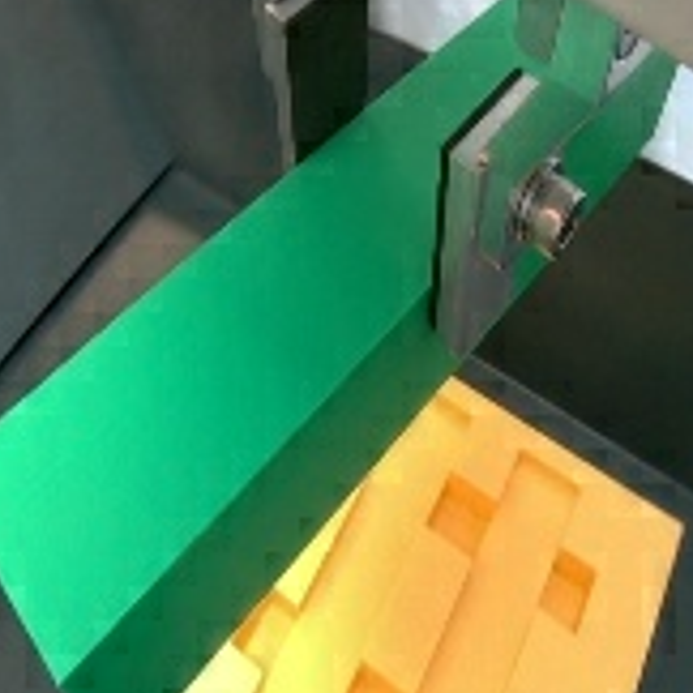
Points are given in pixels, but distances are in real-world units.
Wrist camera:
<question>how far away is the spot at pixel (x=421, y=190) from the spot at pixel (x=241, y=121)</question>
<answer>0.424 m.</answer>
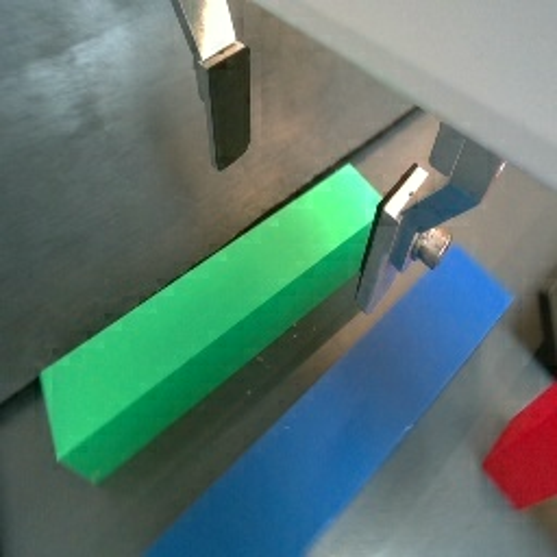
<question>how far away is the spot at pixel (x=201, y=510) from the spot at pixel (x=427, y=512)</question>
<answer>0.111 m.</answer>
